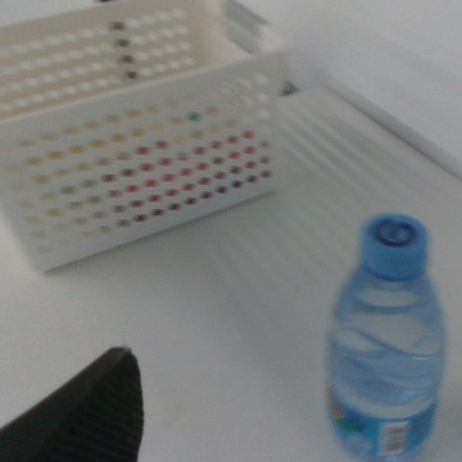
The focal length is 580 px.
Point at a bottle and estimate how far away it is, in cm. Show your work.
Location: (386, 347)
Edge pixels: (329, 337), (445, 337)
Span in pixels = 445 - 329 = 116 px
True span ≈ 6.3 cm
Distance from the camera = focal length · true span / span in pixels = 580 · 6.3 / 116 = 31.5 cm
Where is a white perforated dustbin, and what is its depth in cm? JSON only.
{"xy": [119, 130], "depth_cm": 43.1}
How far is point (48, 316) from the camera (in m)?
0.468
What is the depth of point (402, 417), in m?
0.317
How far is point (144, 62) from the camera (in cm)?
59.1
